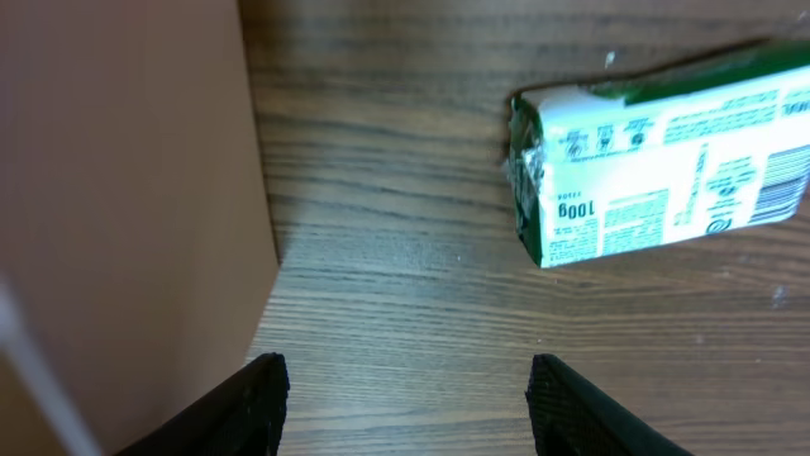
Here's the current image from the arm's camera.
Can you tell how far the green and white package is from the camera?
4.7 inches.
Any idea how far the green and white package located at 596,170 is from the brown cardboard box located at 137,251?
4.7 inches.
